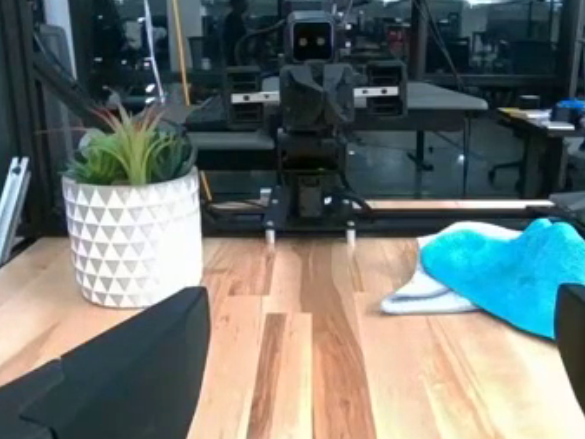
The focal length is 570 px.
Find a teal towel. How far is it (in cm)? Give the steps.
Position in the image: (507, 273)
Opposite edges: (493, 314), (549, 220)
Span in pixels = sqrt((549 - 493)^2 + (314 - 220)^2) = 109 px
Real span: about 10.2 cm
Depth = focal length * real span / span in pixels = 570 * 10.2 / 109 = 53.3 cm
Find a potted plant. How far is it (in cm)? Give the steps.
Position in the image: (129, 179)
Opposite edges: (66, 211), (198, 201)
Span in pixels = sqrt((198 - 66)^2 + (211 - 201)^2) = 132 px
Real span: about 12.0 cm
Depth = focal length * real span / span in pixels = 570 * 12.0 / 132 = 51.8 cm
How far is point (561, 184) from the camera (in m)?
3.379
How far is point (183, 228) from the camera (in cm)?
54.4
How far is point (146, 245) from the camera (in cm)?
51.7
